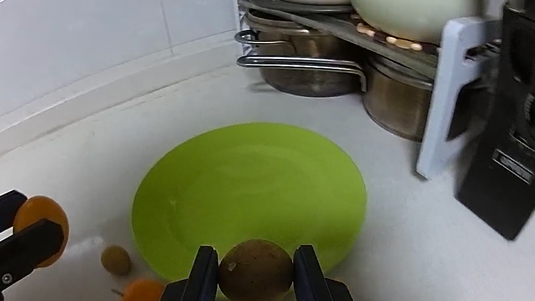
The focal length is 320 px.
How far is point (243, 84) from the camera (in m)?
0.51
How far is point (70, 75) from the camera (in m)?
0.46
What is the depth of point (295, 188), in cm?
31.6
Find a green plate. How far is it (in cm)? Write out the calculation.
Position in the image: (281, 184)
Endpoints: (132, 207), (365, 191)
Span in the image = sqrt((365 - 132)^2 + (207 - 191)^2) = 234 px
Real span: about 22.1 cm
Depth = focal length * real span / span in the image = 320 * 22.1 / 234 = 30.2 cm
